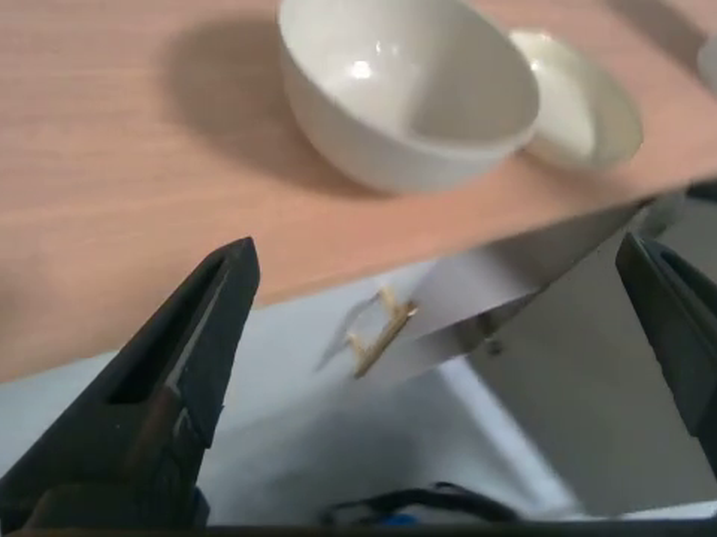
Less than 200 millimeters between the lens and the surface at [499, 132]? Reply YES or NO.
NO
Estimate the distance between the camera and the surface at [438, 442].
1011 millimeters
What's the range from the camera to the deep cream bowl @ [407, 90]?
312 millimeters
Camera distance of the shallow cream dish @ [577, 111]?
396 millimeters
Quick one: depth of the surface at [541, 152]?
334 millimeters
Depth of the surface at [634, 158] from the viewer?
380 millimeters
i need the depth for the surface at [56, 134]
232 millimeters
